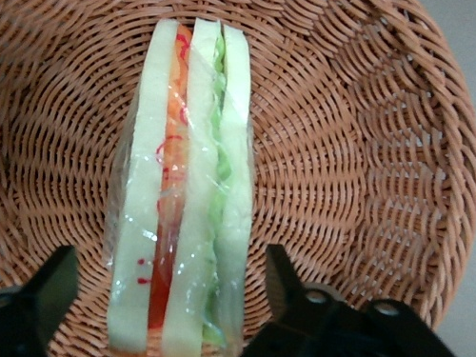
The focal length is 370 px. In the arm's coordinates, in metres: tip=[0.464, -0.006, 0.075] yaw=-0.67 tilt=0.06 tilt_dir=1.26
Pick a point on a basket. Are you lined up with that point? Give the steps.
Basket: pixel (366, 100)
Going straight down, the gripper lands at: (189, 261)
Gap right in the picture: about 0.095 m
Gap up in the picture: about 0.070 m
Picture right, in the arm's axes = (cos(yaw), sin(yaw)) = (cos(-0.67), sin(-0.67)) = (0.784, -0.621)
Picture up, in the arm's axes = (-sin(yaw), cos(yaw)) = (0.621, 0.784)
Move = gap right * picture right + gap up * picture up = 0.095 * (0.784, -0.621) + 0.070 * (0.621, 0.784) = (0.118, -0.004) m
New position = tip + move = (0.464, -0.006) + (0.118, -0.004) = (0.582, -0.010) m
Length of the move = sqrt(0.118^2 + (-0.004)^2) = 0.118 m
Lined up (within 0.02 m)? 0.118 >= 0.02, so no
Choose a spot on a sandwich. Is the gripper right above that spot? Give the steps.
Sandwich: pixel (186, 195)
Going straight down, the gripper lands at: (189, 261)
Gap right in the picture: about 0.001 m
Gap up in the picture: about 0.035 m
Picture right, in the arm's axes = (cos(yaw), sin(yaw)) = (cos(-0.67), sin(-0.67)) = (0.784, -0.621)
Picture up, in the arm's axes = (-sin(yaw), cos(yaw)) = (0.621, 0.784)
Move = gap right * picture right + gap up * picture up = 0.001 * (0.784, -0.621) + 0.035 * (0.621, 0.784) = (0.023, 0.027) m
New position = tip + move = (0.464, -0.006) + (0.023, 0.027) = (0.487, 0.021) m
Length of the move = sqrt(0.023^2 + 0.027^2) = 0.035 m
Lined up (within 0.02 m)? 0.035 >= 0.02, so no
